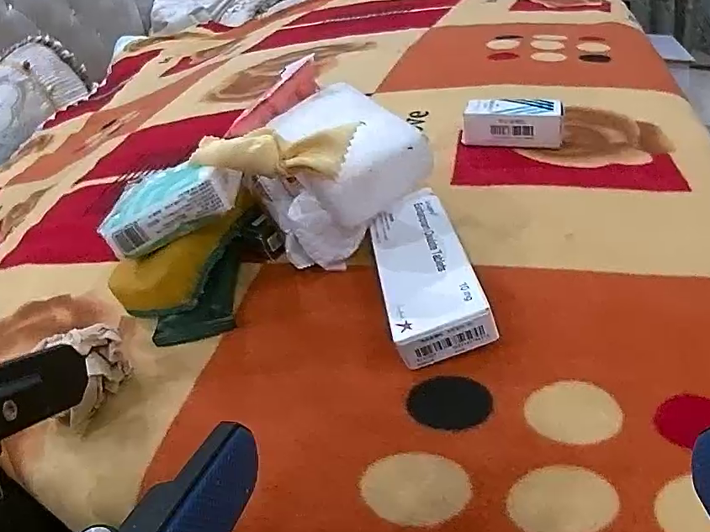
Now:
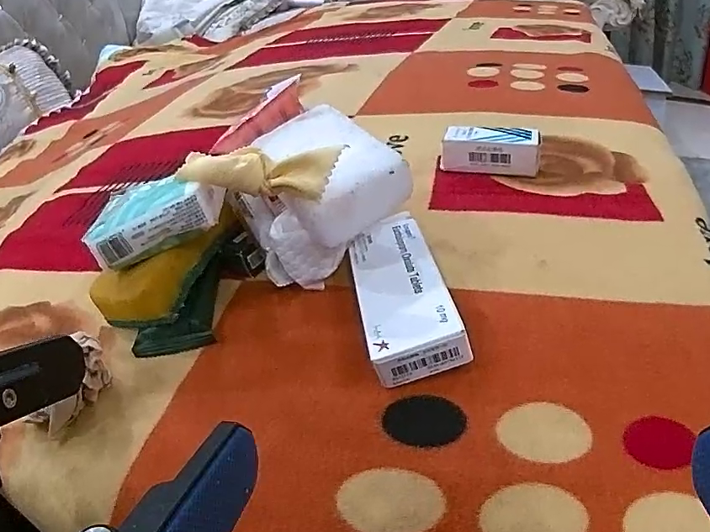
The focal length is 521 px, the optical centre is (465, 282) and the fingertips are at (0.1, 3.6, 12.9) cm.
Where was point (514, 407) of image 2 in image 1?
[542, 386]
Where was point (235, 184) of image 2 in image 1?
[250, 166]
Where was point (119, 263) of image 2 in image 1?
[135, 252]
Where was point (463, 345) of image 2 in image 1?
[488, 324]
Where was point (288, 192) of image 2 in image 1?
[305, 172]
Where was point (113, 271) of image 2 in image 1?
[131, 261]
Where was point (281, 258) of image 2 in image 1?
[301, 239]
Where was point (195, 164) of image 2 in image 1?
[209, 148]
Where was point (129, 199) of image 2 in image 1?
[145, 187]
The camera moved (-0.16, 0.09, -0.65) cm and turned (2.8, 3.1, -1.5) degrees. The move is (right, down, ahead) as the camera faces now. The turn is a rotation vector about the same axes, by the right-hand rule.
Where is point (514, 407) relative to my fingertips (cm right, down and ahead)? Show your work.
Same point in image 1: (542, 386)
Lens distortion: small
Corrected for the turn = (542, 386) rotated by (-2.8, -3.1, 1.5) degrees = (511, 414)
Disparity in y = 414 - 407 = 7 px, too small to triangulate
Depth by eye ≈ 22.5 cm
Right of the camera = (x - centre x) · depth / focal length = (514 - 465) · 22.5 / 521 = 2.1 cm
Down from the camera = (y - centre y) · depth / focal length = (407 - 282) · 22.5 / 521 = 5.4 cm
From the fingertips = (right, down, depth) - fingertips = (2.1, 5.4, 22.5) - (0.1, 3.6, 12.9) = (2.0, 1.8, 9.6) cm
Would closing now pinch that exact spot? no
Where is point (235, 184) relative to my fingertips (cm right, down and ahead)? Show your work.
Same point in image 1: (250, 166)
Lens distortion: too large to triangulate
Depth by eye ≈ 23.6 cm
Right of the camera ≈ -11.4 cm
Down from the camera ≈ -4.8 cm
From the fingertips = (right, down, depth) - fingertips = (-11.4, -4.8, 23.6) - (0.1, 3.6, 12.9) = (-11.5, -8.4, 10.7) cm
Would closing now pinch that exact spot? no
